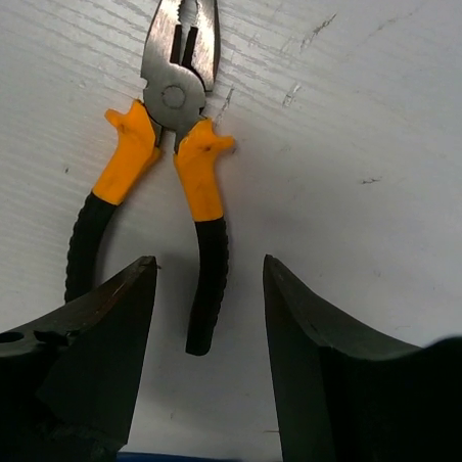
If you cut the photo in half but wanted to keep the yellow handle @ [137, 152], which half would you throw away, left or right?
right

Is the yellow handle closest to the right or left edge of the photo?
left

